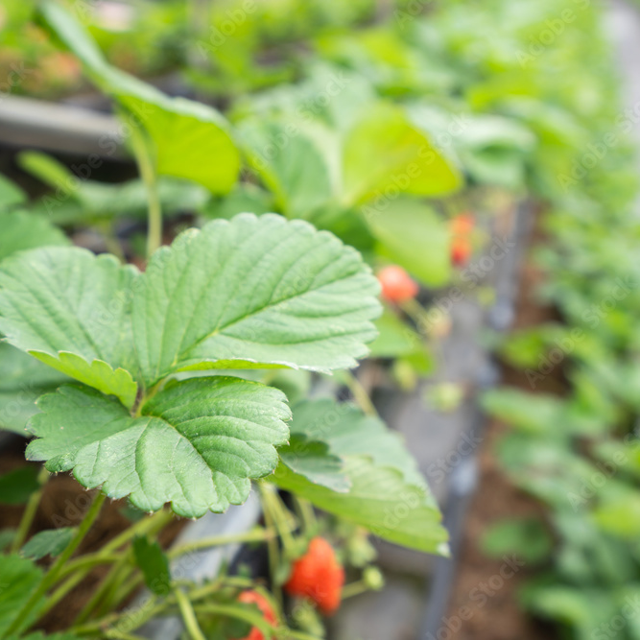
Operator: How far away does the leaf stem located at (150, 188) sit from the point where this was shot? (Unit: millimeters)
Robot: 361 mm
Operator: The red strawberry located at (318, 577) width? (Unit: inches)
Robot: 1.2 in
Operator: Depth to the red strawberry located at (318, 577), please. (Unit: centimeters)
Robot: 29.9 cm
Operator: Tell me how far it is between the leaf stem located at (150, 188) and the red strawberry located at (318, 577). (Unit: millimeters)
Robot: 197 mm
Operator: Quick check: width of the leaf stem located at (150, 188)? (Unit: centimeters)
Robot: 0.5 cm
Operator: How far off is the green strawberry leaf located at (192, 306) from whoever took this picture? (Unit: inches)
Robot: 8.9 in
